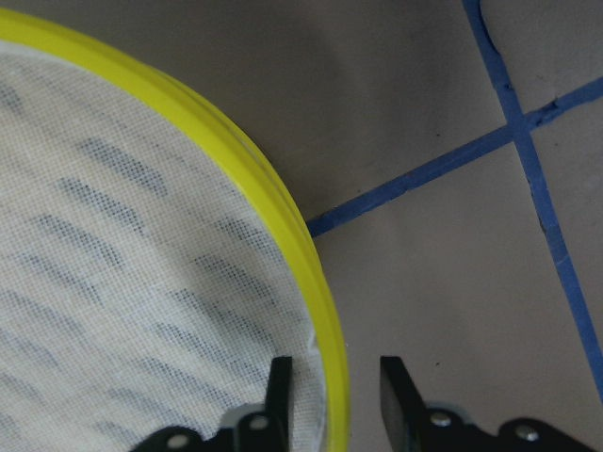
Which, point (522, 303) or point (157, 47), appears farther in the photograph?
point (522, 303)

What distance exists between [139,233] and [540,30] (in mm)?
225

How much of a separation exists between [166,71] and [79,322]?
128 mm

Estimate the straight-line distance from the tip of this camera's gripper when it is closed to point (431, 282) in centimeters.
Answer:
11.2

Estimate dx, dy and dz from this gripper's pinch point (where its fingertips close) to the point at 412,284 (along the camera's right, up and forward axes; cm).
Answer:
(5.0, 2.4, 8.8)

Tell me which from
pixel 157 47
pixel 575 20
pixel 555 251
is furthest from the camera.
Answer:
pixel 555 251

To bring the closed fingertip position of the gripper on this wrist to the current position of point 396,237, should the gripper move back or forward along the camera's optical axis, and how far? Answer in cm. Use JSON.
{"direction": "forward", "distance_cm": 8.2}

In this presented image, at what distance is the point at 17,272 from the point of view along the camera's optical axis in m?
0.14

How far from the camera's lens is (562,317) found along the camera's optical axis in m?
0.26

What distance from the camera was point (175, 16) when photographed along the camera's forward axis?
20.9cm

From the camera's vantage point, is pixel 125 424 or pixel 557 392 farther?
pixel 557 392

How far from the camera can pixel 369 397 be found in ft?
0.85

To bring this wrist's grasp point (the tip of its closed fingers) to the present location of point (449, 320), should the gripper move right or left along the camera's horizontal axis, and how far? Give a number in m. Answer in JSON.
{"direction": "right", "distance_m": 0.074}

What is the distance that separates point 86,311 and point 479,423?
0.24 meters

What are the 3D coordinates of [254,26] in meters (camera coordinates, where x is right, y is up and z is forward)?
(-0.024, 0.097, 0.214)

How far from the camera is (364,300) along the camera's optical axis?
24.7 centimetres

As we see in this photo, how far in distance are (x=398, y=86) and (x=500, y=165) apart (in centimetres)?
7.3

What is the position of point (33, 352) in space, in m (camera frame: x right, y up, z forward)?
(-0.090, -0.042, 0.146)

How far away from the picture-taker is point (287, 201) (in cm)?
12.8

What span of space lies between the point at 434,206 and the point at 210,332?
147mm

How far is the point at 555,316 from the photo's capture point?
26.3 centimetres

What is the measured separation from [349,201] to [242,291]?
4.16 inches

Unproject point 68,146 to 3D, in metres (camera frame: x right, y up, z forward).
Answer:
(-0.072, 0.024, 0.134)

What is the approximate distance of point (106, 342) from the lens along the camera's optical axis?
146mm

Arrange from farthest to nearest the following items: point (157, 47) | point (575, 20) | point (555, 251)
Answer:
point (555, 251) → point (575, 20) → point (157, 47)

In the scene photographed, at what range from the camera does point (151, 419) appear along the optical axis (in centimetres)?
15.4

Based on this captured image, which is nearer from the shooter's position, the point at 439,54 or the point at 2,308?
the point at 2,308
